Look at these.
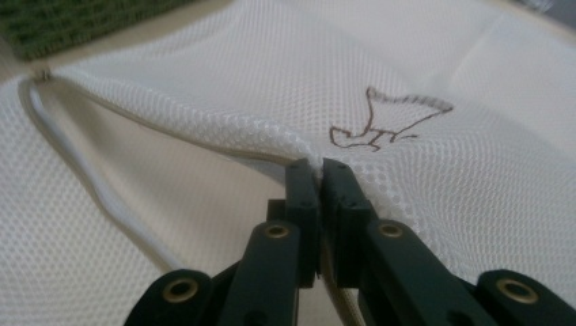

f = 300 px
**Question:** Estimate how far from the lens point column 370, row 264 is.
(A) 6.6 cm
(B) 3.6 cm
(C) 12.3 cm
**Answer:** A

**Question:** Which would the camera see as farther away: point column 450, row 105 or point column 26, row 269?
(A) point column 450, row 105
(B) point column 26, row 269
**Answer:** A

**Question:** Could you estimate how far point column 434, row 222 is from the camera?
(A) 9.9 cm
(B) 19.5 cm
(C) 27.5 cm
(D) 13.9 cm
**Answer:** B

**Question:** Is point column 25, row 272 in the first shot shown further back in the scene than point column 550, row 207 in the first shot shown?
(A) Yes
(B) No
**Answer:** B

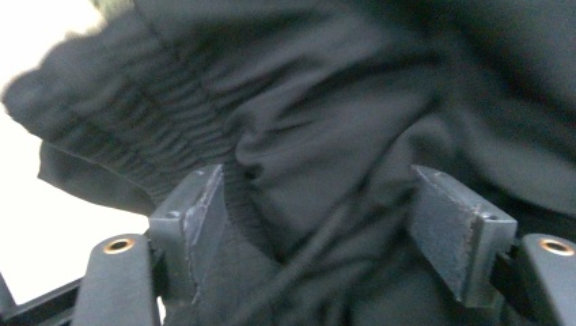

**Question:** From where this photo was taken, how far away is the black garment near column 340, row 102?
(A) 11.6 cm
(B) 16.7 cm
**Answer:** A

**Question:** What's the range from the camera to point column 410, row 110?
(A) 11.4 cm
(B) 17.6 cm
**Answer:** A

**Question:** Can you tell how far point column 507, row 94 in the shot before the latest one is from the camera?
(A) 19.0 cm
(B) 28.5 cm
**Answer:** B

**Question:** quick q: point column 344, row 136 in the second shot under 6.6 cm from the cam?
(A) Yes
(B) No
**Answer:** B

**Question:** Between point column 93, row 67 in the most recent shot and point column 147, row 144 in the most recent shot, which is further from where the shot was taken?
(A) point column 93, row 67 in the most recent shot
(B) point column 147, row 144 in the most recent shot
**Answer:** B

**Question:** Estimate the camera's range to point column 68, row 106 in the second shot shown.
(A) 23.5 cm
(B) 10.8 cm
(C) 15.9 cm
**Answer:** B

